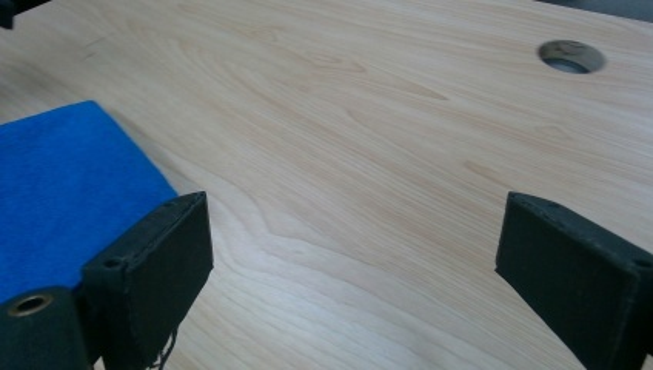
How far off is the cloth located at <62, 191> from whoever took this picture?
I'd say 0.197 meters.
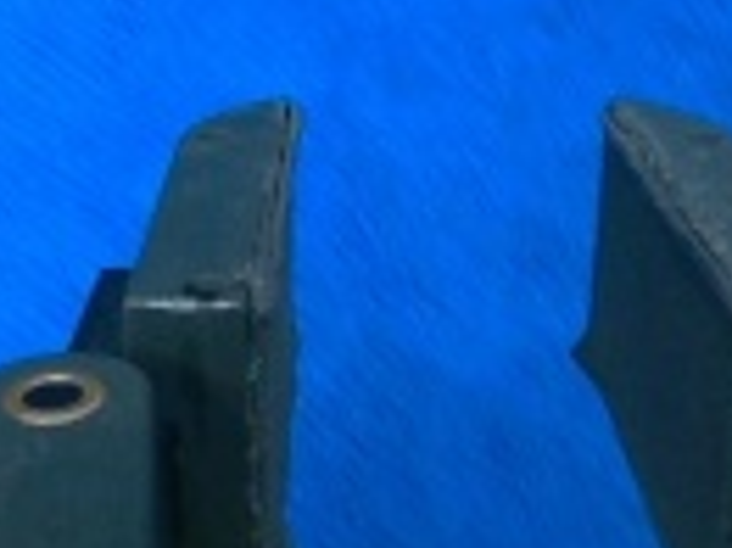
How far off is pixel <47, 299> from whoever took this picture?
I'd say 0.151 meters.
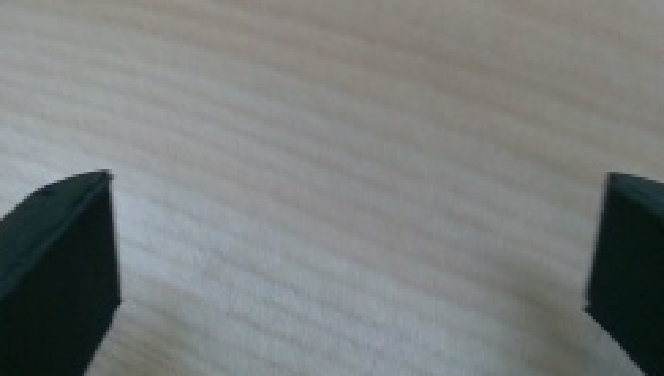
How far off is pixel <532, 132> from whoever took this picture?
I'd say 0.118 meters.
